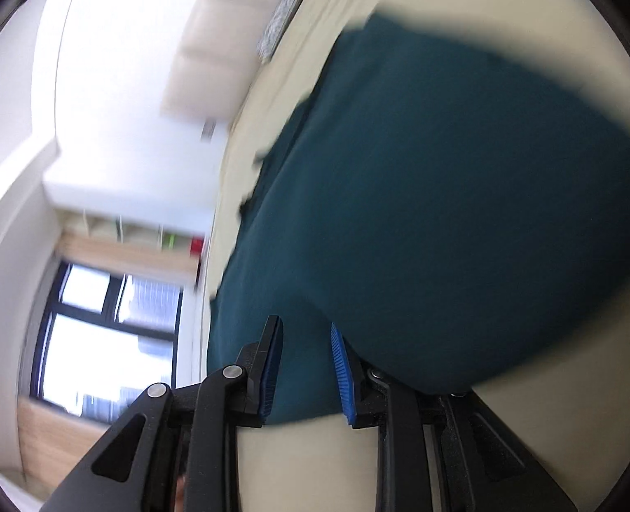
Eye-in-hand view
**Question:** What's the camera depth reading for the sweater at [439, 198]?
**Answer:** Roughly 72 mm from the viewpoint.

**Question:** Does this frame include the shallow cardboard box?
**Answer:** No

